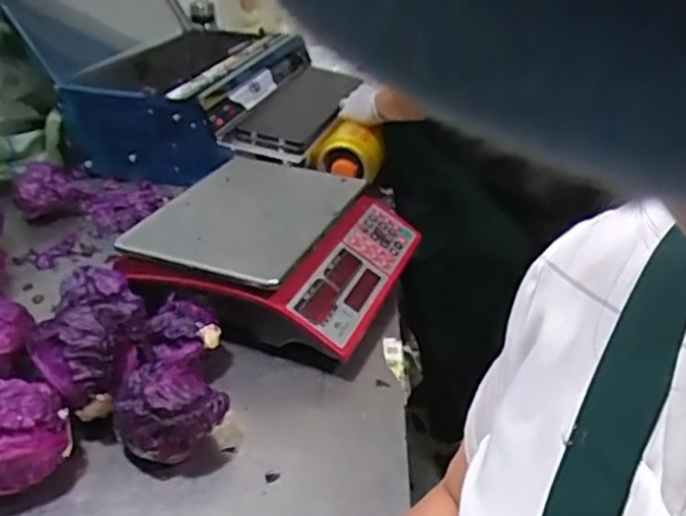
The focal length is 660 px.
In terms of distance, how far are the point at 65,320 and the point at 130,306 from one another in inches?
5.32

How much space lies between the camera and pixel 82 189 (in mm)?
1059

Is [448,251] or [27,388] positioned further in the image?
[448,251]

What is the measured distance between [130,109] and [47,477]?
61.5 cm

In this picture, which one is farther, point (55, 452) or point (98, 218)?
point (98, 218)

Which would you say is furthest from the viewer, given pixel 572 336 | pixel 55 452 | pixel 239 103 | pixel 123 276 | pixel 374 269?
pixel 239 103

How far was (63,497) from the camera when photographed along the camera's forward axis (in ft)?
1.915

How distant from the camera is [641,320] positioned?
24.7 centimetres

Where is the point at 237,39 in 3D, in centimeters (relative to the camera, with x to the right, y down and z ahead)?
(-22.3, -46.5, 139.8)

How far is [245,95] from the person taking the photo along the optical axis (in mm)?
1181

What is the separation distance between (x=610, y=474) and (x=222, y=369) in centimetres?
58.7

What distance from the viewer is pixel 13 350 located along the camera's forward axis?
650 mm

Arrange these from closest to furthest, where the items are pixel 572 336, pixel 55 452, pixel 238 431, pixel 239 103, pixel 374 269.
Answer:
1. pixel 572 336
2. pixel 55 452
3. pixel 238 431
4. pixel 374 269
5. pixel 239 103

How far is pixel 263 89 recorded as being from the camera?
1.246m

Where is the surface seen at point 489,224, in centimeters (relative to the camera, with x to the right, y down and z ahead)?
(22.8, -5.1, 102.1)

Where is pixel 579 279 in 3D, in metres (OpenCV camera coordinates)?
(0.099, 0.009, 0.275)

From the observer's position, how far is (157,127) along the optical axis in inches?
41.36

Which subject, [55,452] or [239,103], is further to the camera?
[239,103]

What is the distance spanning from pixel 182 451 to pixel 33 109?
0.799m

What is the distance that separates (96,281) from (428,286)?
0.557 meters

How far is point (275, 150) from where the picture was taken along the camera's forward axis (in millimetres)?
1070

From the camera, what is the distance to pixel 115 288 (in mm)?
747

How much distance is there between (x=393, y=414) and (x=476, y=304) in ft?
1.414
